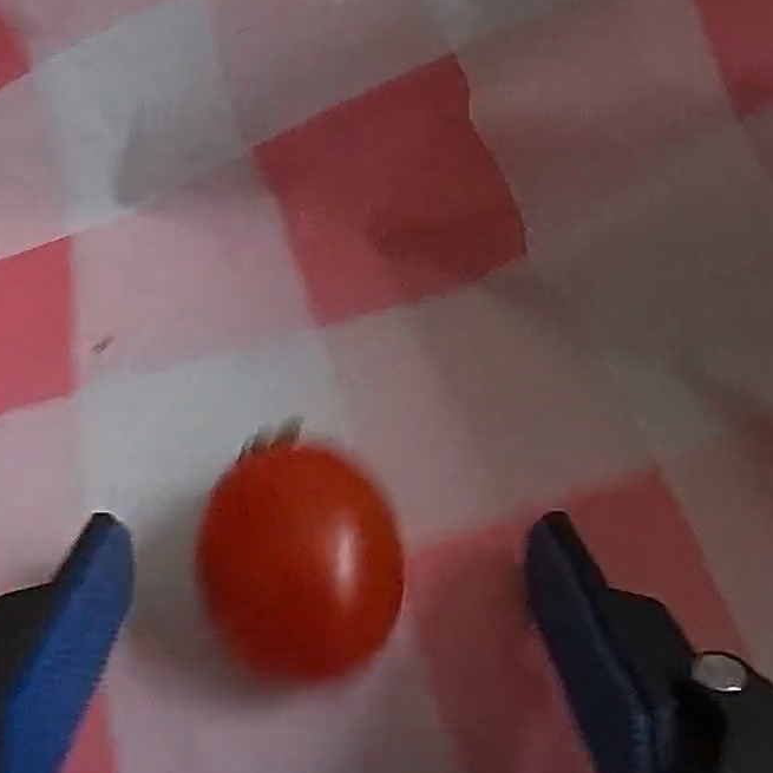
<question>How wide is the red fruit at [302, 555], for grasping purposes? Give it in meters. Answer in a sentence.</question>
<answer>A grasp on the red fruit at [302, 555] requires a jaw opening of about 0.032 m.</answer>
